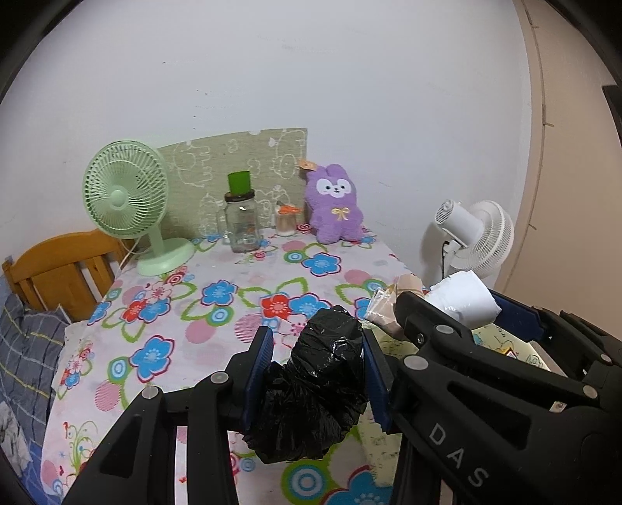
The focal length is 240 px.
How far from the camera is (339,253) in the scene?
54.5cm

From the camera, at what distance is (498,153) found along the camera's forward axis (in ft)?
2.264

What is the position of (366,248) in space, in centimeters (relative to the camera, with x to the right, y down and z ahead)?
(12.8, -5.7, 56.8)

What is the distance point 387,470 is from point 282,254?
47.5 cm

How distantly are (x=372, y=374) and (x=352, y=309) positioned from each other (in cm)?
30.5

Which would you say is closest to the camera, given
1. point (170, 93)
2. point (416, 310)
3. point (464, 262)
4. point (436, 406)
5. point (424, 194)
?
point (436, 406)

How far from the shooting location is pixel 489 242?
0.583 meters

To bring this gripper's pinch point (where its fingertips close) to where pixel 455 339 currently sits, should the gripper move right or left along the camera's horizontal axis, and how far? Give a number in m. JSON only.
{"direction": "right", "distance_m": 0.050}

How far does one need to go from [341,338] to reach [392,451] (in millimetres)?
105

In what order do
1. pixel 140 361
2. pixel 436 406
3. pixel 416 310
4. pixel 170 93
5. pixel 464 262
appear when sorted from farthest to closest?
pixel 464 262, pixel 170 93, pixel 140 361, pixel 416 310, pixel 436 406

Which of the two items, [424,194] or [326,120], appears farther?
[424,194]

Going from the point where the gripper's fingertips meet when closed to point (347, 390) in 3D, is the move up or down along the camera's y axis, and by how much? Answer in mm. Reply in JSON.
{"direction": "down", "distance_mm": 20}

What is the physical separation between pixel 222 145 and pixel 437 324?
0.641 m

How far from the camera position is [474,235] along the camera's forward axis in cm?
63.2

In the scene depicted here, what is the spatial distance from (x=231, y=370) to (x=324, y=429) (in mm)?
51

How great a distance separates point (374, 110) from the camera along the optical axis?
56.1 cm

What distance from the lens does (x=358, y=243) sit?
23.07 inches

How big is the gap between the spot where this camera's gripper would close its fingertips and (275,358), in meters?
0.202

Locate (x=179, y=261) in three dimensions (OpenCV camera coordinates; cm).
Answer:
(-32.5, -2.5, 51.7)

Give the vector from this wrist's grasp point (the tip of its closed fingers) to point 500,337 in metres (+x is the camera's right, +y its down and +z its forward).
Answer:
(0.228, 0.046, 0.086)

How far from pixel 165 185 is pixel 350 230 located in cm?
43.8

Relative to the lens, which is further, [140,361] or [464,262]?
[464,262]

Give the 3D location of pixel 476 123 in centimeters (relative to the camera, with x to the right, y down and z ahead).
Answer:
(60.8, -55.6, 61.0)

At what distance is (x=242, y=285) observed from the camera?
1.474 feet

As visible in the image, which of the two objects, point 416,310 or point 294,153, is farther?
point 294,153

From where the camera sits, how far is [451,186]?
74.4 cm

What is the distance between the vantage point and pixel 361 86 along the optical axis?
0.514 m
